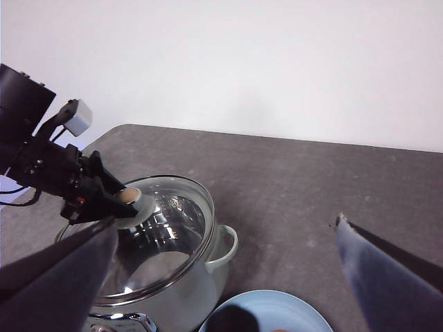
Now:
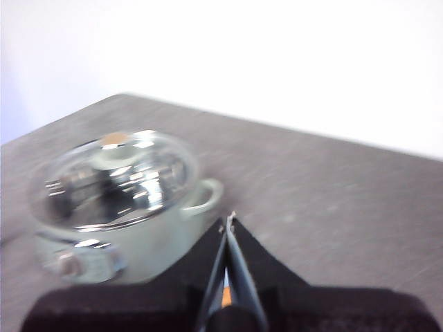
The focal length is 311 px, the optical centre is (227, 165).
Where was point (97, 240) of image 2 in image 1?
[131, 311]
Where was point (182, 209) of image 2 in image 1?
[208, 263]
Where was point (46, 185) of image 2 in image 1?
hidden
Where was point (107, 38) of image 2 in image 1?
[100, 72]
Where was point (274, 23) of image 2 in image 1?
[265, 40]
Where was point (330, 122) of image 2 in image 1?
[336, 128]
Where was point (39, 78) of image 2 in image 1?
hidden
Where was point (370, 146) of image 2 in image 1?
[380, 149]
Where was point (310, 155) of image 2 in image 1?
[321, 167]
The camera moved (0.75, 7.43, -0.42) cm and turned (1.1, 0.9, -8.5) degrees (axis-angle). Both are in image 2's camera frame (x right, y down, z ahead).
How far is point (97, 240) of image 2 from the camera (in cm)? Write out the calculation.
Same point in image 1: (131, 311)
Lens distortion: small
Corrected for the turn = (131, 311) rotated by (-1.1, -0.9, 8.5) degrees = (103, 303)
Parallax in y = 303 - 240 = 63 px
Pixels from centre = 303 - 165 = 138 px
Depth = (focal length · move down - pixels from centre · move ahead) / parallax = (311 · 7.43 - 138 · (-0.42)) / 63 = (2310.73 - (-57.96)) / 63 = 2368.69 / 63 = 37.6 cm
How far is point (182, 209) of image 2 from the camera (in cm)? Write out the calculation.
Same point in image 1: (208, 263)
Lens distortion: small
Corrected for the turn = (208, 263) rotated by (-1.1, -0.9, 8.5) degrees = (188, 265)
Parallax in y = 265 - 209 = 56 px
Pixels from centre = 265 - 165 = 100 px
Depth = (focal length · move down - pixels from centre · move ahead) / parallax = (311 · 7.43 - 100 · (-0.42)) / 56 = (2310.73 - (-42)) / 56 = 2352.73 / 56 = 42.0 cm
